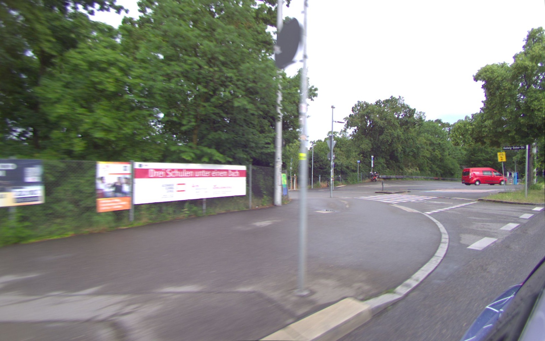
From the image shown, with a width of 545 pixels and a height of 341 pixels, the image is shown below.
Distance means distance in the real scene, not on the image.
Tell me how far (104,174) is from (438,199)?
16.6 metres

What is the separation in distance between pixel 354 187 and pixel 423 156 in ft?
94.3

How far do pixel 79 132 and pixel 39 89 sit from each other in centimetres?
120

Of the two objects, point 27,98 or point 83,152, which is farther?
point 27,98

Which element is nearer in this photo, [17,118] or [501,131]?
[17,118]

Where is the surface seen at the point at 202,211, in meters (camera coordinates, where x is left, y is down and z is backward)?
(2.05, 1.32, -8.73)

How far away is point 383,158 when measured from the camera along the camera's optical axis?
43.7 metres

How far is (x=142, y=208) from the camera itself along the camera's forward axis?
7.17 meters

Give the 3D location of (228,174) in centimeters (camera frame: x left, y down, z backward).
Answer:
(134, 24, -939)

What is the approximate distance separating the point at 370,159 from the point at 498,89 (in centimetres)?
2276

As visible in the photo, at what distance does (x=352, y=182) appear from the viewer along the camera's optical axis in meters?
38.5

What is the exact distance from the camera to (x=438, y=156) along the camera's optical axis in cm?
5710

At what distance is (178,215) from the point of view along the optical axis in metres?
7.98

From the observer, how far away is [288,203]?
12.6 meters

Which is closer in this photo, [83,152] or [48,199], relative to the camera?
[48,199]

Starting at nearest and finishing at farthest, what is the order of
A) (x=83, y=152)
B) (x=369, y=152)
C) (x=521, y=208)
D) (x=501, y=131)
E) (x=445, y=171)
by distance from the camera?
(x=83, y=152) < (x=521, y=208) < (x=501, y=131) < (x=369, y=152) < (x=445, y=171)

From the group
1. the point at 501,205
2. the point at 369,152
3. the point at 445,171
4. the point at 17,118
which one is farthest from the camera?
the point at 445,171

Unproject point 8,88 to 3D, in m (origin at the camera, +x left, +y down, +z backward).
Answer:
(7.68, -2.24, -8.33)

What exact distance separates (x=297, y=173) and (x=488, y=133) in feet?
77.6

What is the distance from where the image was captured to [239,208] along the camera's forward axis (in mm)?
10000

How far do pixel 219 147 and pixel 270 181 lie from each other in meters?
3.38

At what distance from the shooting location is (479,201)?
47.6 feet

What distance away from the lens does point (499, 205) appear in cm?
1263
